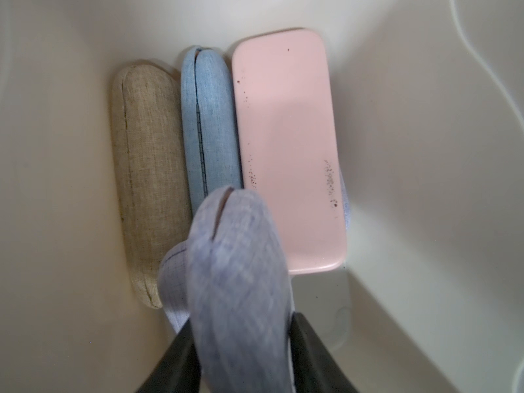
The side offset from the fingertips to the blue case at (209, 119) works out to 28 millimetres to the left.
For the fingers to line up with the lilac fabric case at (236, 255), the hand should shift 5 millimetres to the left.
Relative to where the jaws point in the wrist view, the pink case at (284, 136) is 54 millimetres up.
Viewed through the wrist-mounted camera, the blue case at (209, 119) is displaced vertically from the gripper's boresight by 65 millimetres up.
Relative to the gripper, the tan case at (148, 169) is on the left.
